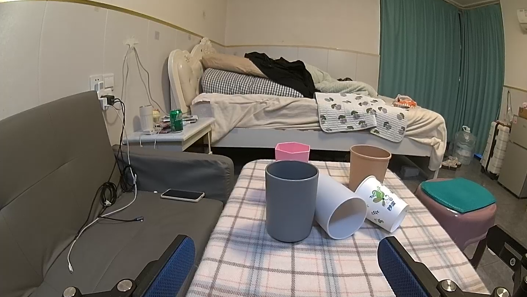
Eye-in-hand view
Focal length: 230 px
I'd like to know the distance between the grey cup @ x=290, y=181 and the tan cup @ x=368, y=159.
21.0 cm
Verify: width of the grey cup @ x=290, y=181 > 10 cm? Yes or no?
No
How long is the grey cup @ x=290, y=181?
11.5 cm
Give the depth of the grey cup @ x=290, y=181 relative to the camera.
26.6 cm
